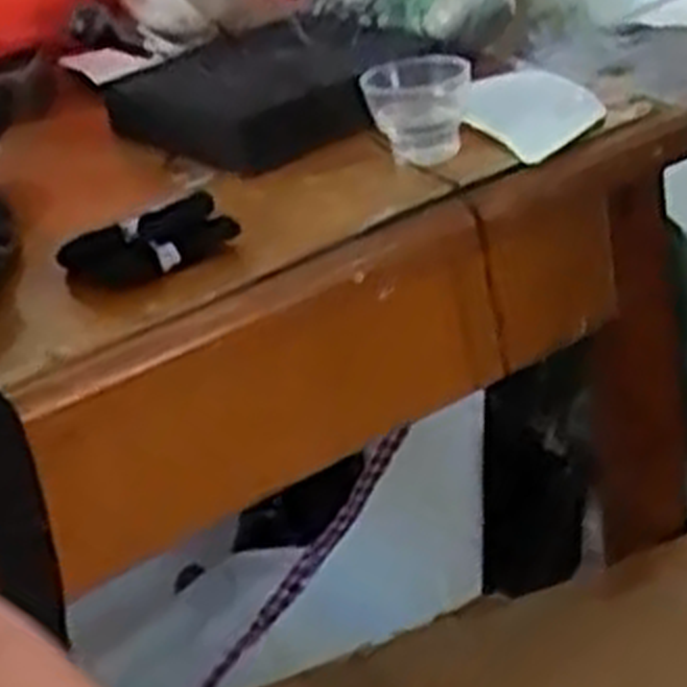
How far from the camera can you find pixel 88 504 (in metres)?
0.653

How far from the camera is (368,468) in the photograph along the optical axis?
1.189m

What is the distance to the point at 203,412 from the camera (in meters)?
0.627

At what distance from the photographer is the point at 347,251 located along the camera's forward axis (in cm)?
61.7

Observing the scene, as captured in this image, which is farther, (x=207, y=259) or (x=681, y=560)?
(x=681, y=560)

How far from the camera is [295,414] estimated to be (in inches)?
24.59

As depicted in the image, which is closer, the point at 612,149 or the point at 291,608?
the point at 612,149

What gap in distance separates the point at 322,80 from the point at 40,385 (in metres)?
0.246

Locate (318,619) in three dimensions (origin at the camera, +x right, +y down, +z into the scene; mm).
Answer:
(-21, 229, 1099)

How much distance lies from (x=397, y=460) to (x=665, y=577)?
1.504 ft

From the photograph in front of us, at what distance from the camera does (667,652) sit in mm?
696

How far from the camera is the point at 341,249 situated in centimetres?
61.6

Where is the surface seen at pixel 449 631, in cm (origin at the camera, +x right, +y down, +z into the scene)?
(6.3, 17.2, 78.2)

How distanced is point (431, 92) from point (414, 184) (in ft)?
0.178

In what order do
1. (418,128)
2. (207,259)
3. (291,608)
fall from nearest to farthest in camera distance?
(207,259) → (418,128) → (291,608)

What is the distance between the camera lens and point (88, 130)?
2.729 ft

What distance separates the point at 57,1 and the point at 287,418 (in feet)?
1.431

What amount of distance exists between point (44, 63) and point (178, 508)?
1.220ft

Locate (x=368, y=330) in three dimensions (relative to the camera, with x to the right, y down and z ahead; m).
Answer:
(0.012, -0.006, 0.615)

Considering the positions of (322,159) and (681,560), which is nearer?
(322,159)

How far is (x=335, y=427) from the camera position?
626 millimetres

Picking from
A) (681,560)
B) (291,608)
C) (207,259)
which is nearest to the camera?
(207,259)

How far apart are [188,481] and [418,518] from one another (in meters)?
0.532
